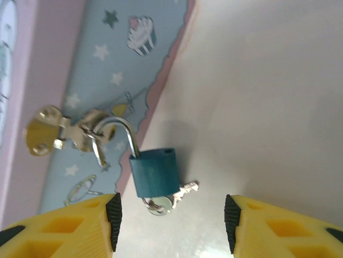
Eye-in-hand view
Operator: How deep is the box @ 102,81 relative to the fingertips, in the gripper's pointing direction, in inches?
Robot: 0.9 in
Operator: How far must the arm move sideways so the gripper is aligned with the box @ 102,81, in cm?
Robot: 3.2 cm left
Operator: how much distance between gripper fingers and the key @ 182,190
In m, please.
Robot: 0.027 m
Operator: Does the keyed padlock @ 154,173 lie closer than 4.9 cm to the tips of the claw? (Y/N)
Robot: Y
